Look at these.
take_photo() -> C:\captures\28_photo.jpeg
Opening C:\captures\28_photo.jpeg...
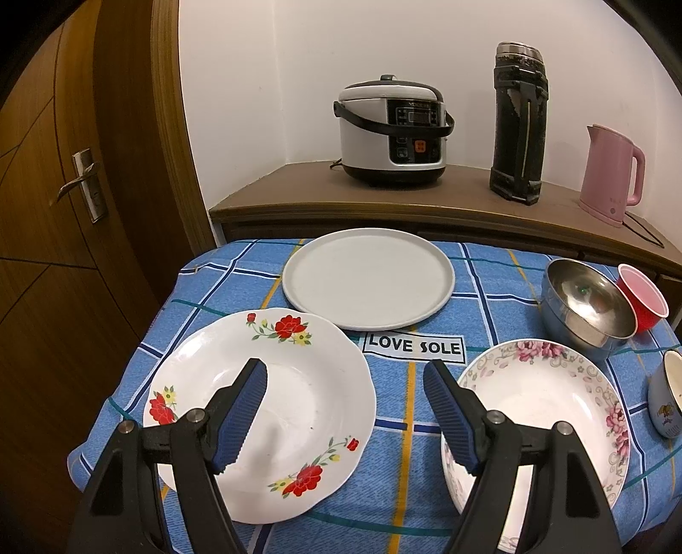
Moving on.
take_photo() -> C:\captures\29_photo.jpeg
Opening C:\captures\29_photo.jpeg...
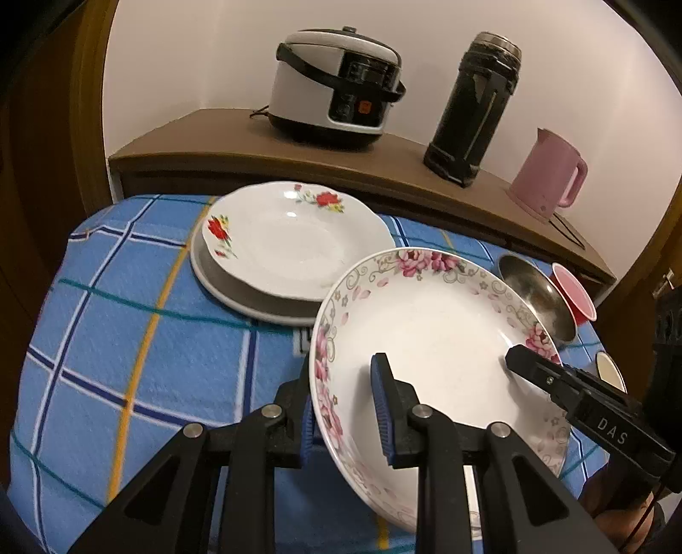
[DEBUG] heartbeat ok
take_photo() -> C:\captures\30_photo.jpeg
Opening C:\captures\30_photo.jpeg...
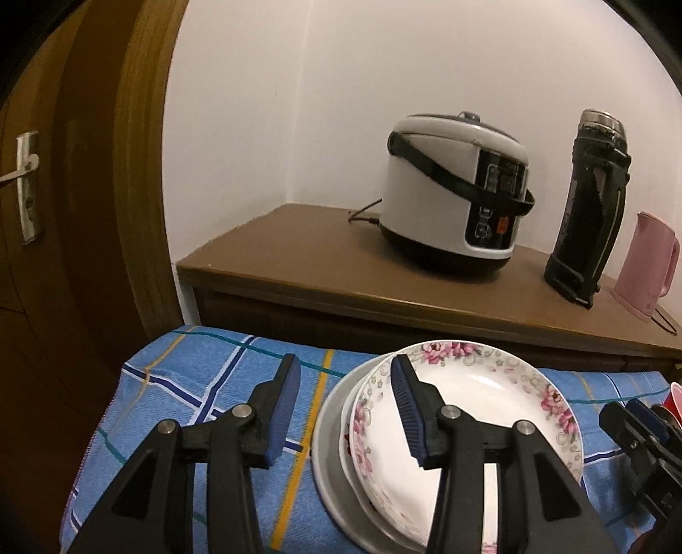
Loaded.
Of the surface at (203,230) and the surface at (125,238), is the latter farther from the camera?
No.
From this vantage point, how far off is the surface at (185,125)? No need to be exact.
212 millimeters.
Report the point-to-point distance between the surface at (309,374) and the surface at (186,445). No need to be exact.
153 millimeters.
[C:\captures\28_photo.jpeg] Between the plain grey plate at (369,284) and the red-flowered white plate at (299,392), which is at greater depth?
The plain grey plate.
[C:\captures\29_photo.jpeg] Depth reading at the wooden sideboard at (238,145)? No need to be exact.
310 millimeters.
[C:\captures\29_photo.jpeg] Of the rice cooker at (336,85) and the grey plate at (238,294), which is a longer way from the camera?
The rice cooker.
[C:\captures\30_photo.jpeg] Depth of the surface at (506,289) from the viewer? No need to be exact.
306 millimeters.
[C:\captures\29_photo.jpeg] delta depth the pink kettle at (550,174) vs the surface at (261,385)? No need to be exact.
280 millimeters.
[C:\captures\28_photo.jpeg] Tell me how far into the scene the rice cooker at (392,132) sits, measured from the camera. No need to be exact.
361 millimeters.
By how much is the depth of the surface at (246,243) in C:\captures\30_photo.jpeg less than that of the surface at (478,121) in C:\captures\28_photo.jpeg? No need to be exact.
201 millimeters.
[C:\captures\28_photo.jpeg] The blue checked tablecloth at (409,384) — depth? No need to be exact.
193 millimeters.
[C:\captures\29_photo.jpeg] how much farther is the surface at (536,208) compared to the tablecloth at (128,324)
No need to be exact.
344 millimeters.
